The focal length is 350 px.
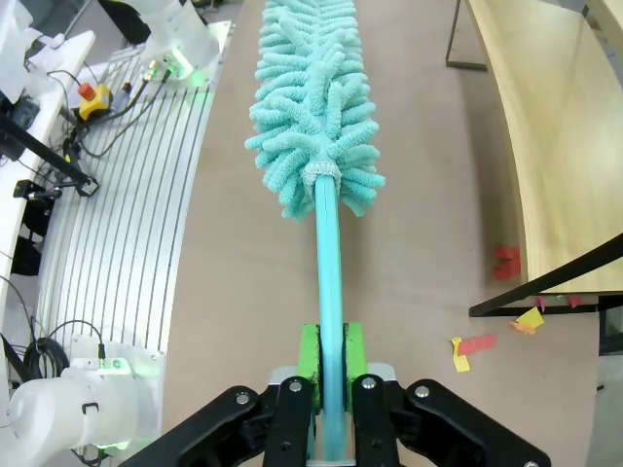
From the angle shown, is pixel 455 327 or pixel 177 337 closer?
pixel 455 327

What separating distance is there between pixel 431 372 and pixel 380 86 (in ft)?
1.321

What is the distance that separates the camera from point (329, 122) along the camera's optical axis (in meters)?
0.159

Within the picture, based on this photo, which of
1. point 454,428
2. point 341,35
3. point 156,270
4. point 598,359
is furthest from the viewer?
point 156,270

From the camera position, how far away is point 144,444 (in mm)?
456

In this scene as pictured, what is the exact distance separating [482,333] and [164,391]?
423 mm

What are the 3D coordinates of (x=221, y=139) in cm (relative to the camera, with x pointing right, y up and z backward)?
(-12.8, 16.6, -54.4)

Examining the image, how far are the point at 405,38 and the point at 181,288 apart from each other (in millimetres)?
531

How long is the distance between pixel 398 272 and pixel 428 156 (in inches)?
6.36

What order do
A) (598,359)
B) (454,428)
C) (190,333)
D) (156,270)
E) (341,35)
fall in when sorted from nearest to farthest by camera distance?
(454,428)
(341,35)
(598,359)
(190,333)
(156,270)

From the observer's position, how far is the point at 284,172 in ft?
0.536

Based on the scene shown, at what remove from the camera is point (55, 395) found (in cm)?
34.0

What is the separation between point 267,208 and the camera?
48.3 centimetres

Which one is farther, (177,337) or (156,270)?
(156,270)

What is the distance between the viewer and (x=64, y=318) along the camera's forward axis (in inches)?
24.69

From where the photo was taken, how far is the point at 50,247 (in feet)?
2.313

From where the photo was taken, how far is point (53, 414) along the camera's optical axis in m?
0.320

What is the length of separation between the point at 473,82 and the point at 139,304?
0.703 metres

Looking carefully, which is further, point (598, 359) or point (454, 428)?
point (598, 359)

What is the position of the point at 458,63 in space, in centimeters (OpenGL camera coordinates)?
(23.9, 27.4, -45.8)

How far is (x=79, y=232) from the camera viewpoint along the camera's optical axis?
717 mm

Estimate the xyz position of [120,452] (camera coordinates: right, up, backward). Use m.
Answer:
(-0.278, -0.321, -0.427)

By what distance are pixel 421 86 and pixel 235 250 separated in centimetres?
36.2
